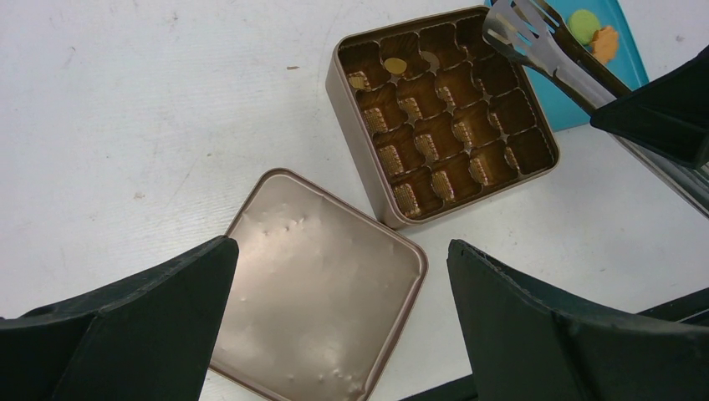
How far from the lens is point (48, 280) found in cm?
30.1

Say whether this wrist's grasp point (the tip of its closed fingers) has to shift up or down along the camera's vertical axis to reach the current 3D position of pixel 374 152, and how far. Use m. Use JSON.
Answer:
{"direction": "up", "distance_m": 0.064}

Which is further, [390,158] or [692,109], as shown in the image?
[390,158]

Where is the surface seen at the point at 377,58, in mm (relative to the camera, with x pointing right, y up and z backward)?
(25, 143, -354)

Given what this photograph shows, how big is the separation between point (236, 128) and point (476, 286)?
30.1cm

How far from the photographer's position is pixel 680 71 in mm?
215

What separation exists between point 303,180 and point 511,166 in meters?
0.211

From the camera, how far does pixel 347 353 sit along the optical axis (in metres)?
0.336

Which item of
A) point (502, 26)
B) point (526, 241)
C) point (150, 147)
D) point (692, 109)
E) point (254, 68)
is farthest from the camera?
point (526, 241)

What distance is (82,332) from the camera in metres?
0.066

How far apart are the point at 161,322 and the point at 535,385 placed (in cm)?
9.1

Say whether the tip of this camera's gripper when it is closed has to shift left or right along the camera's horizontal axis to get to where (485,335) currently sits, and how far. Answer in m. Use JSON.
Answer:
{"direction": "right", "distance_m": 0.045}

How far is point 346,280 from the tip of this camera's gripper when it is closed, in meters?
0.205

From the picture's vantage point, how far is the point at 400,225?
33.2 centimetres

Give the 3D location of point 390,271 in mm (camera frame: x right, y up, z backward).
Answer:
(38, -65, -356)

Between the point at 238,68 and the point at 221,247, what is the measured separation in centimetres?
28.4

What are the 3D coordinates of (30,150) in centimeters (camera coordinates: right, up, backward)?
(-28.3, 4.8, -31.4)

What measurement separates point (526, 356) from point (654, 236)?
47.2 centimetres

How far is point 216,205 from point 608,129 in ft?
1.087

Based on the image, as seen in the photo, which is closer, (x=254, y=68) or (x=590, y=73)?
(x=590, y=73)

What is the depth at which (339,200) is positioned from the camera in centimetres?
35.8

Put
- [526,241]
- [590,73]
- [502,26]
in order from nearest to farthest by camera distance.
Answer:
[590,73] < [502,26] < [526,241]

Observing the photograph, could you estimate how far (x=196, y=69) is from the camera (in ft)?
1.162

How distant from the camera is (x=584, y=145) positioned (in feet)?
1.407

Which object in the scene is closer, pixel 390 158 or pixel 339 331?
pixel 339 331

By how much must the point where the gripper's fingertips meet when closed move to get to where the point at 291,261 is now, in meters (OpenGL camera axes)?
(-0.052, -0.036, -0.190)

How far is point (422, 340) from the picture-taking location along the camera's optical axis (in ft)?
1.162
